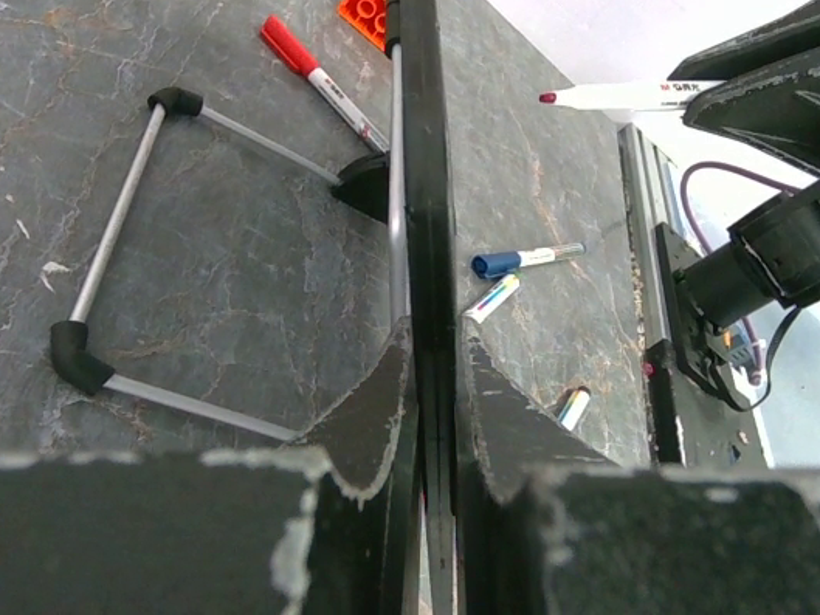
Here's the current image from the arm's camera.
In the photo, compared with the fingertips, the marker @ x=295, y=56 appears higher.
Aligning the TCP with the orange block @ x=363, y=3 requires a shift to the left.
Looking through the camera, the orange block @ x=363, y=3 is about 48 cm away.
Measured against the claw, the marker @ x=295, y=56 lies left.
